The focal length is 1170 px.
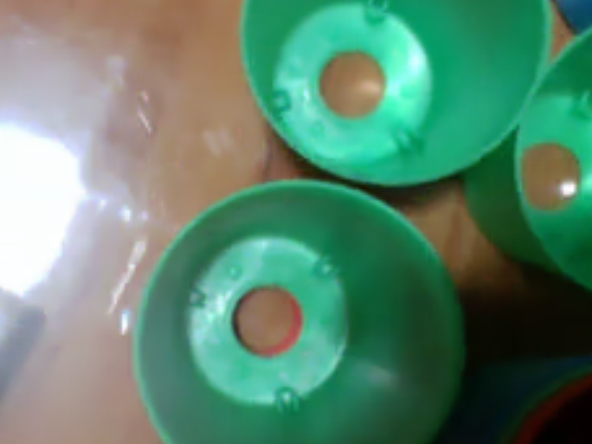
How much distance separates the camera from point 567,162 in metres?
0.401

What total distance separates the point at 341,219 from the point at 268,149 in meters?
0.067

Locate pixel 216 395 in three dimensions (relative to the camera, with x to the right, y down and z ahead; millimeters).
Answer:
(-25, 55, 371)

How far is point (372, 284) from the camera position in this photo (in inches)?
14.15

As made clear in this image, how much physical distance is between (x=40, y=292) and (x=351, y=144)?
11.4cm

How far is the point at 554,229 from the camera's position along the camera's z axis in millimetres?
400

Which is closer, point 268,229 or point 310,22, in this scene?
point 268,229

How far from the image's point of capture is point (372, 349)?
0.368 metres

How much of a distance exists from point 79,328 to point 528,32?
170 millimetres

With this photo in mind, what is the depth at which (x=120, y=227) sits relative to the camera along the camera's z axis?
1.261ft

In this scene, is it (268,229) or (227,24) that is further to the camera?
(227,24)

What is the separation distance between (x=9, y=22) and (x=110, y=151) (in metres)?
0.054

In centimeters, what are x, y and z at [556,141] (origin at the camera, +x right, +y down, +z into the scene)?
(8.5, -2.6, 40.1)

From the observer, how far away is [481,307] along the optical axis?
39.8cm

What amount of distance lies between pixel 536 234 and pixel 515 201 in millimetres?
11

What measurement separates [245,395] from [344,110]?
0.099 meters

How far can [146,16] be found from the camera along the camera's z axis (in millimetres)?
386

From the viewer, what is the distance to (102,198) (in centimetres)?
38.4

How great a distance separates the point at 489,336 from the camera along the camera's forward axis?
1.307 ft

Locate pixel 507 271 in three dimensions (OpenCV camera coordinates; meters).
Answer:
(0.069, 0.016, 0.399)
